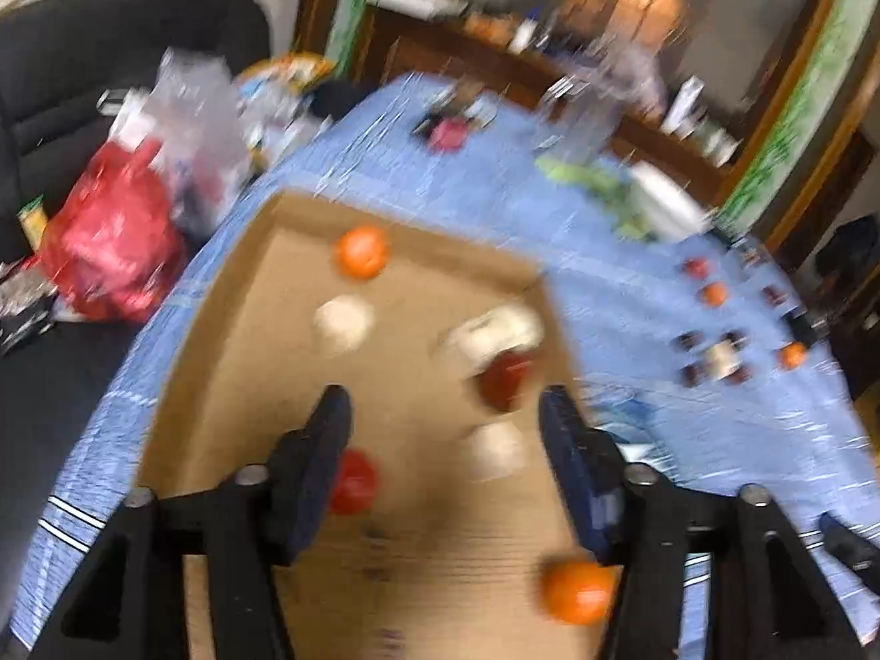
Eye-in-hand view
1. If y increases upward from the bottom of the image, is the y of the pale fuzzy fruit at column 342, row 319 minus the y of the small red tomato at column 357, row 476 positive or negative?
Positive
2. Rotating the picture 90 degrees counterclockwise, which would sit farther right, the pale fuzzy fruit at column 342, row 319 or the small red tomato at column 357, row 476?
The small red tomato
